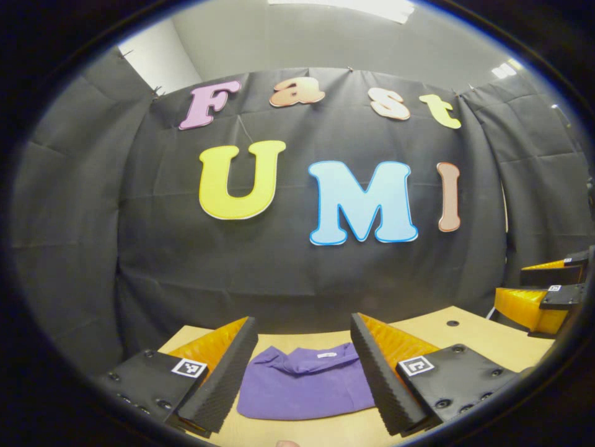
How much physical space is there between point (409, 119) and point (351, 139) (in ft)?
1.09

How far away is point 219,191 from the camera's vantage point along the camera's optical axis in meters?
0.71

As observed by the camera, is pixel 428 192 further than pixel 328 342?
Yes

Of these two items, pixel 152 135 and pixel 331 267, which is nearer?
pixel 331 267

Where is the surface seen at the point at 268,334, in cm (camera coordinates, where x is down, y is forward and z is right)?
(45.5, 60.8, -11.0)

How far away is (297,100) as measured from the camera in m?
0.75

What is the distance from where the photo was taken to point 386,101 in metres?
0.68

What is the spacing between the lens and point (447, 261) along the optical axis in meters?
0.64

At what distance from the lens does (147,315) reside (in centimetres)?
67.1

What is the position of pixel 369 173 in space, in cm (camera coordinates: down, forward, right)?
(-20.5, 66.0, 25.6)

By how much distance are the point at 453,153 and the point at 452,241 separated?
1.513 feet

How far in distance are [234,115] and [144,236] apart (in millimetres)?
754

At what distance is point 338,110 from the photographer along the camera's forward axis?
27.30 inches

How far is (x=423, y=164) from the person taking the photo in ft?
2.12

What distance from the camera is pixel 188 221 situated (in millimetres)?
701

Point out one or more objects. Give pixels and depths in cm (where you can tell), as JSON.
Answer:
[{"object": "table", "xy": [465, 338]}, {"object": "black cloth wall", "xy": [292, 273], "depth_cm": 64.8}, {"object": "small white tag", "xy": [326, 354], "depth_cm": 45.5}, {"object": "purple garment", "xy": [304, 388]}]

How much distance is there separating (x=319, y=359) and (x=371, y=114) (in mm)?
1018
